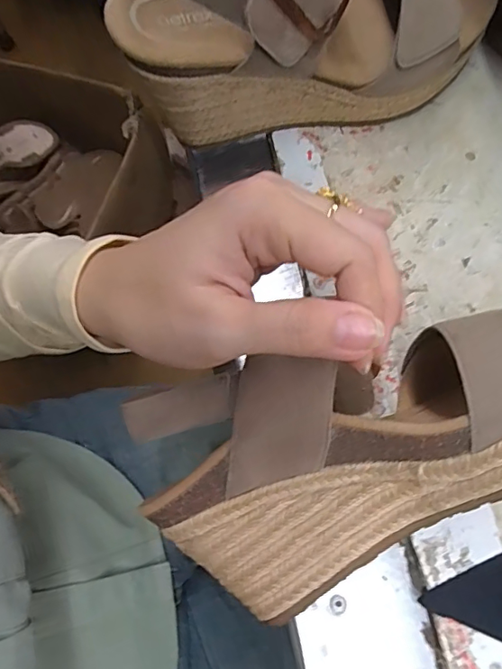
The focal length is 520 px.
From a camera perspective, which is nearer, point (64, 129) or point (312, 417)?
point (312, 417)

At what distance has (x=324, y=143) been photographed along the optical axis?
1.124 feet

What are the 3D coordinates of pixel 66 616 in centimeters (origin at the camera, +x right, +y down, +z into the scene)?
(-11.4, 17.7, 32.6)

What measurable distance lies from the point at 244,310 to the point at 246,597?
0.147m

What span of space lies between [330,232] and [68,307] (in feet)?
0.347

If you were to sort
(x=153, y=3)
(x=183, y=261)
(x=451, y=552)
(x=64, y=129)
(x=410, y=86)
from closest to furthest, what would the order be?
(x=183, y=261) → (x=451, y=552) → (x=153, y=3) → (x=410, y=86) → (x=64, y=129)

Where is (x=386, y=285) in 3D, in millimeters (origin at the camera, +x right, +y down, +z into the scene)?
(51, -18, 191)

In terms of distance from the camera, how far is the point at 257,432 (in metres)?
0.220

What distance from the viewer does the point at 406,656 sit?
43.0 cm

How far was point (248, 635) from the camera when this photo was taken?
404 millimetres

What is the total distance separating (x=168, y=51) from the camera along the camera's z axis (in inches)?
10.61

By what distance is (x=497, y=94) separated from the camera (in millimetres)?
351

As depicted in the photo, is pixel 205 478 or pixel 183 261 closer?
pixel 183 261

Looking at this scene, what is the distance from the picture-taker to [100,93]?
1.015 meters

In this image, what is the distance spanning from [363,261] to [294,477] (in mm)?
108

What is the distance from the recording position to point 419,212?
323 millimetres

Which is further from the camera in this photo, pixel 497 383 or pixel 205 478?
pixel 205 478

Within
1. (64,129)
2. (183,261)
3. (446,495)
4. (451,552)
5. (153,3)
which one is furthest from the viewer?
(64,129)

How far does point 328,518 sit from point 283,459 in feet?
0.123

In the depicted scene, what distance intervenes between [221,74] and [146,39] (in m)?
0.039

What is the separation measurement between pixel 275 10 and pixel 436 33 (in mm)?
101

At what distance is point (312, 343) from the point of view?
0.173 meters

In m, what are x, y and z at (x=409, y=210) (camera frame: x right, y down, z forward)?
(0.101, -0.077, 0.324)
